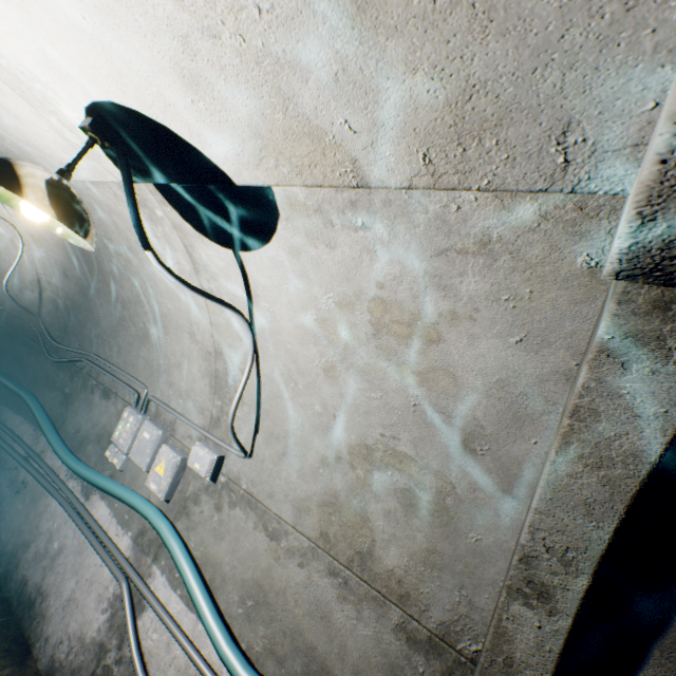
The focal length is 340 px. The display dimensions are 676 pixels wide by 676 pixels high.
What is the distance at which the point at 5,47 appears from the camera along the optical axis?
132cm

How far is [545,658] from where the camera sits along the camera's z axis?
1477mm

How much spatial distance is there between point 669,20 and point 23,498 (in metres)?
5.99

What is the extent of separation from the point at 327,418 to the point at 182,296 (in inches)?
67.6

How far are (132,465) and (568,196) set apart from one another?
13.8 feet

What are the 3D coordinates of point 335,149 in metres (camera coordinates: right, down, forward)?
(-0.01, -0.57, 1.03)

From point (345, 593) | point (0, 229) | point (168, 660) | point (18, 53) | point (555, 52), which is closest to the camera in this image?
point (555, 52)

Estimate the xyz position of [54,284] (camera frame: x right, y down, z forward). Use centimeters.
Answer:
(-378, -71, 450)

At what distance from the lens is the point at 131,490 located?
3.27 m

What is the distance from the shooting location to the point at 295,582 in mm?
2393

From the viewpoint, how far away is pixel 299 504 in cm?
251

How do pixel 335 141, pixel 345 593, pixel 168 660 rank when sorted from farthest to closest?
pixel 168 660, pixel 345 593, pixel 335 141

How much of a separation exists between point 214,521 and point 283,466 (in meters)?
0.87

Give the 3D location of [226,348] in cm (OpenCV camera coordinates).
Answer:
(-94, 8, 284)

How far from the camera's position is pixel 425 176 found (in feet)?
3.17

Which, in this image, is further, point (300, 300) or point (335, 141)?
point (300, 300)

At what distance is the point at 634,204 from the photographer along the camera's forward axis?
0.62m

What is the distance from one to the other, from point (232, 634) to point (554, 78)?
3.41m

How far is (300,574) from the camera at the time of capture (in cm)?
239

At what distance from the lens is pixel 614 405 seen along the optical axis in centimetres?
105

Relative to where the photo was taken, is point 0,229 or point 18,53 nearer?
point 18,53

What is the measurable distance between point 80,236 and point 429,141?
1391mm

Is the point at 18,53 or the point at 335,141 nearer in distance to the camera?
the point at 335,141
